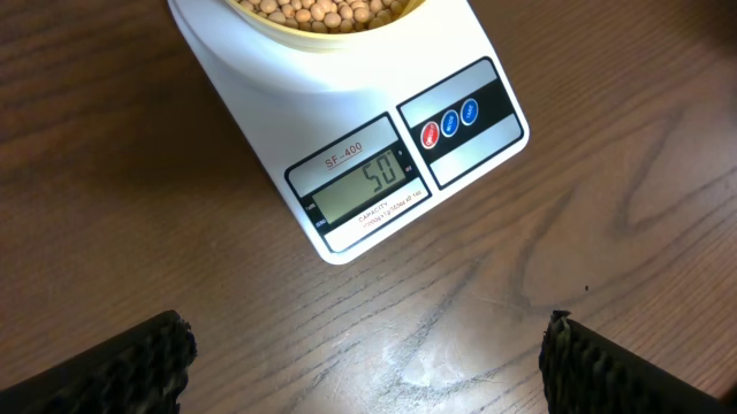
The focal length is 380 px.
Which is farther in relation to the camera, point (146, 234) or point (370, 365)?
point (370, 365)

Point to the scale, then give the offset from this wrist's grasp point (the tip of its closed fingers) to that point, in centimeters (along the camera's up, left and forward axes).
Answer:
(380, 104), offset (9.1, -0.6, 11.3)

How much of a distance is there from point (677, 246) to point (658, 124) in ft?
0.30

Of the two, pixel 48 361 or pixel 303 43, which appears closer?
pixel 303 43

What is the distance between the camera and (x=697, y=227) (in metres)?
0.28

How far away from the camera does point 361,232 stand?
211 millimetres

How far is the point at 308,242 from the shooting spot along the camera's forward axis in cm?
22.2

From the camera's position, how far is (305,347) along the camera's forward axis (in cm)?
22.0

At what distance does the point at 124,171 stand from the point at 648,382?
0.774 ft

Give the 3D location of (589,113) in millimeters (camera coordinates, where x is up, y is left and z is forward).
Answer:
(66, -153, 261)

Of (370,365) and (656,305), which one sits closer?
(370,365)

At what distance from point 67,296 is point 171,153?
93 mm

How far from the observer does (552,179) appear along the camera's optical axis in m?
0.25

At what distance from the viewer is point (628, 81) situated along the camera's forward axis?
0.27m

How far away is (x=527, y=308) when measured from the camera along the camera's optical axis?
0.25 meters

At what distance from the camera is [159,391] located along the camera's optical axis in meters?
0.09

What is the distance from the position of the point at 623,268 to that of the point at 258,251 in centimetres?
25.0

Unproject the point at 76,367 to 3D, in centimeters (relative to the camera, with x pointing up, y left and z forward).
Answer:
(-2.8, 5.1, 6.4)
